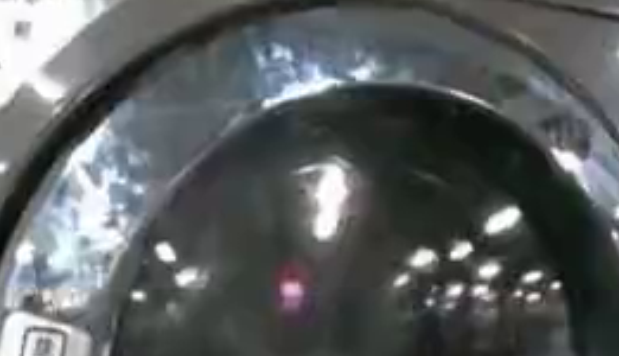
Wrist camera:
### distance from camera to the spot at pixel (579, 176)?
Around 0.623 metres.

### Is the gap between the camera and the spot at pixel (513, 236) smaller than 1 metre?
Yes.

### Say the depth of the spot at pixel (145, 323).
Around 0.543 metres.

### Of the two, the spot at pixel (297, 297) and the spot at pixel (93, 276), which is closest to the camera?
The spot at pixel (93, 276).

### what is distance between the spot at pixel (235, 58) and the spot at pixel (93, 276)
Around 0.179 metres.

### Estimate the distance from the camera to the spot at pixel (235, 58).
Around 0.555 metres.

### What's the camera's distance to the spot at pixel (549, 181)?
Around 0.626 metres.

